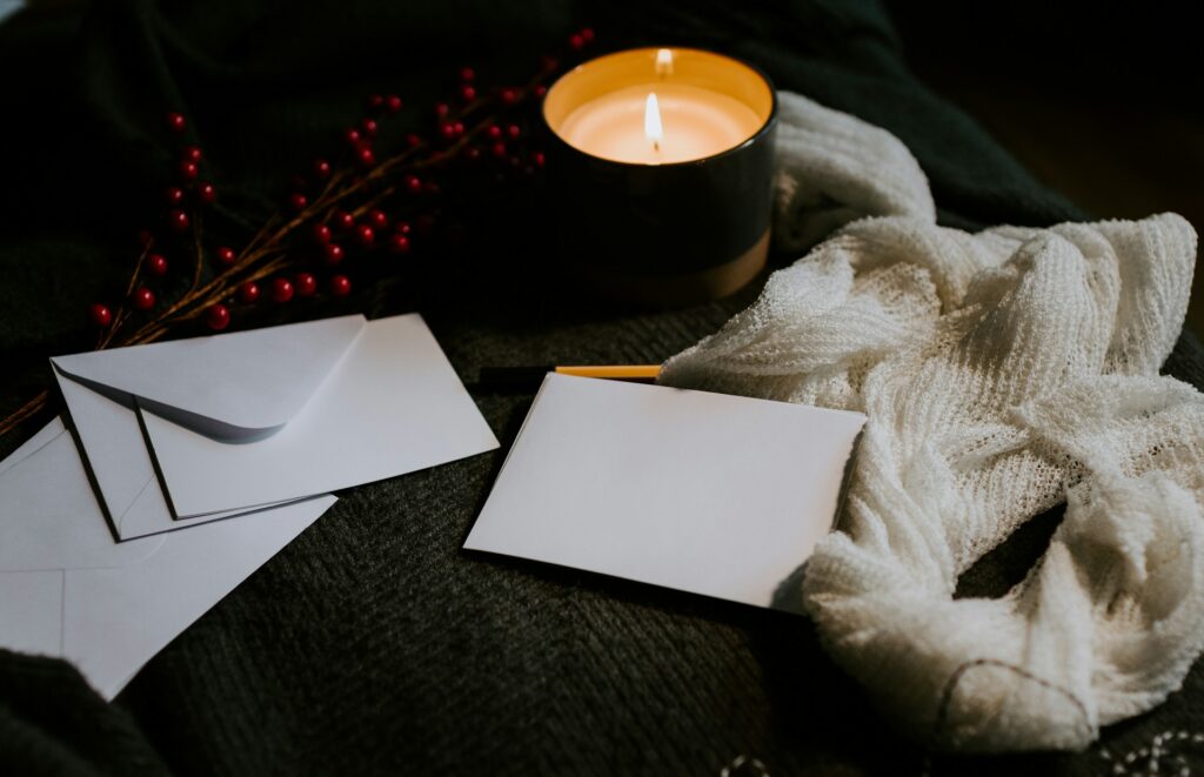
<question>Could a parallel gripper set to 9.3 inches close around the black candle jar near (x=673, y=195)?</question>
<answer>Yes</answer>
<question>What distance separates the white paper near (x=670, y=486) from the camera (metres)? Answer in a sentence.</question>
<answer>The depth of the white paper near (x=670, y=486) is 0.533 metres.</answer>
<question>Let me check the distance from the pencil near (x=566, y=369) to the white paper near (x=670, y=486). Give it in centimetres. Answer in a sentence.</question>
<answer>The vector from the pencil near (x=566, y=369) to the white paper near (x=670, y=486) has a length of 7.9 centimetres.</answer>
